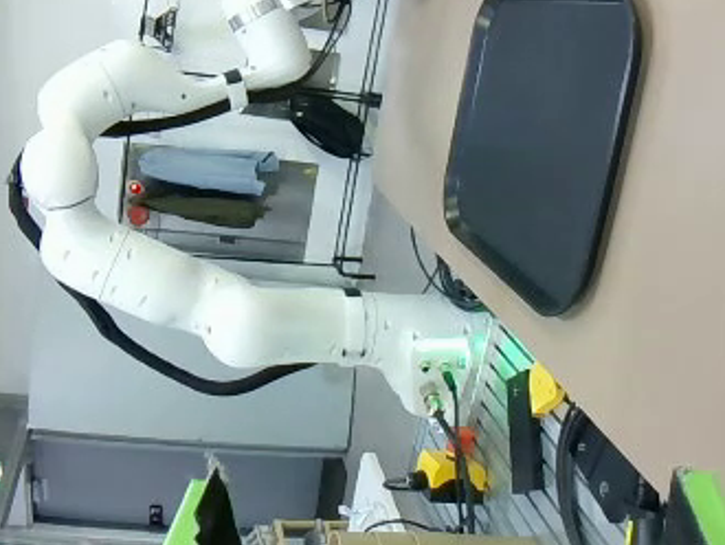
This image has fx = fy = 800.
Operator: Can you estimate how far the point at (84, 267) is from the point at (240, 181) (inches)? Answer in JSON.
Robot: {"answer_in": 126.7}
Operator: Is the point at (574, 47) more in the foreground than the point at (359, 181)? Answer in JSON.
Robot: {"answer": true}
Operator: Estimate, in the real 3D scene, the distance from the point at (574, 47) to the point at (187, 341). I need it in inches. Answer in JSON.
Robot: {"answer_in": 164.9}
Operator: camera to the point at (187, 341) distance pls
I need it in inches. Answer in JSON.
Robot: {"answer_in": 180.7}
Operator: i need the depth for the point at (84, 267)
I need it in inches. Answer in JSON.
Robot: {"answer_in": 40.2}
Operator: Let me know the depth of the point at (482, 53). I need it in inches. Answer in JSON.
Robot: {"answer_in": 32.4}
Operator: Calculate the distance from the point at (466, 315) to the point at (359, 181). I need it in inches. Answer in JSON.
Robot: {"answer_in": 139.3}
